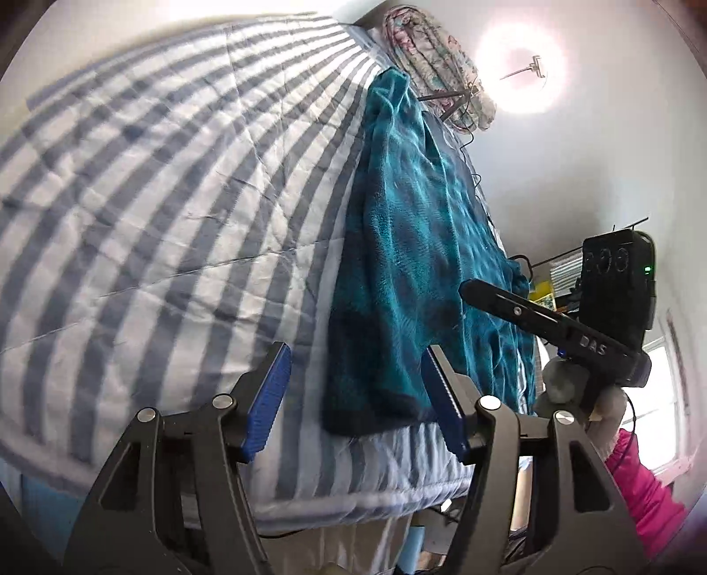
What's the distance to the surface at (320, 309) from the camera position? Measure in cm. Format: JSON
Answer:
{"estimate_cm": 18.5}
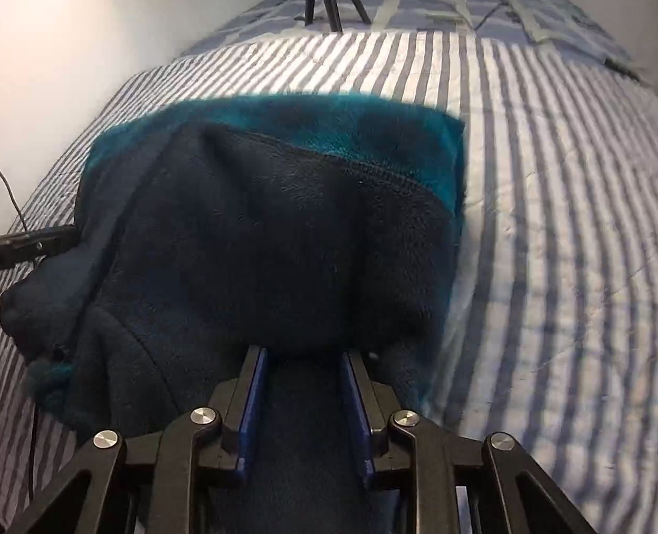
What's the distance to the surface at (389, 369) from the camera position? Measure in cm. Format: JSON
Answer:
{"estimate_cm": 10.4}
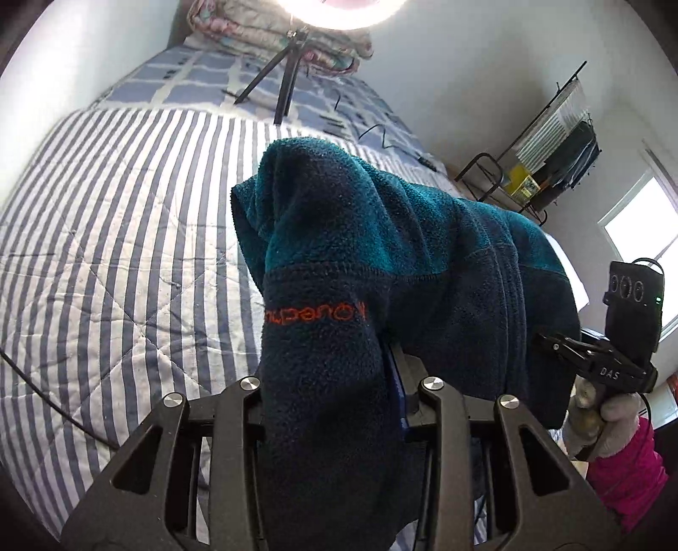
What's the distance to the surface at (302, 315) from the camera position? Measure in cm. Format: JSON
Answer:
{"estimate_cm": 7.9}
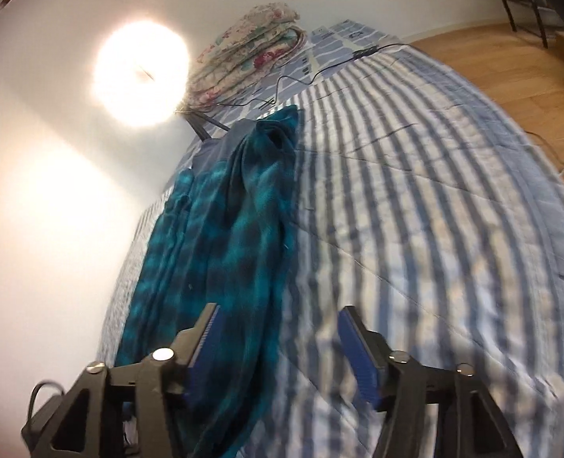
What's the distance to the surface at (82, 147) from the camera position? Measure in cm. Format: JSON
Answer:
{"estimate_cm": 65.6}
